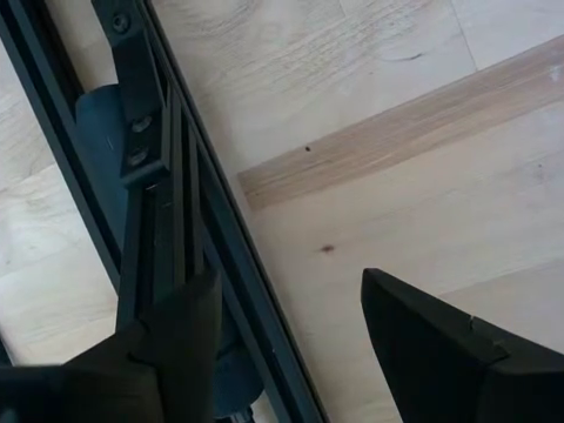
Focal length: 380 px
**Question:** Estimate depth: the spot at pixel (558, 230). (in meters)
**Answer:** 0.186 meters

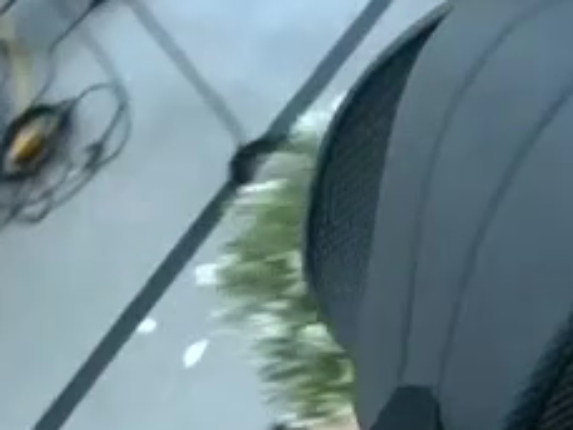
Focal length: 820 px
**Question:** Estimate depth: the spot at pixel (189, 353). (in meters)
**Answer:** 1.854 meters

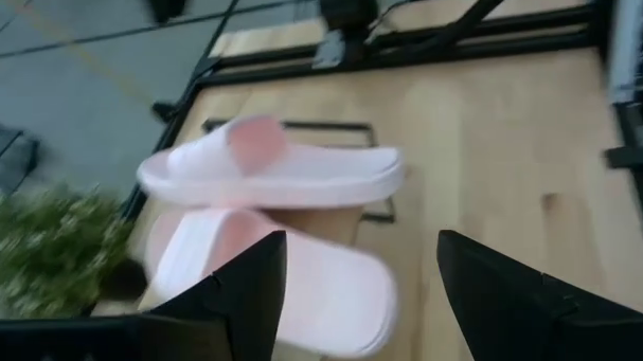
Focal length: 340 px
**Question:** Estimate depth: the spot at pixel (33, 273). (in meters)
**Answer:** 0.371 meters

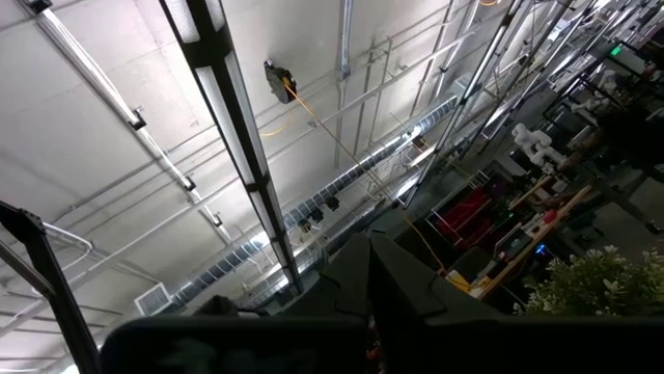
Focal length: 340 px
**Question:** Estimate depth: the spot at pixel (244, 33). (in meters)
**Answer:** 2.332 meters

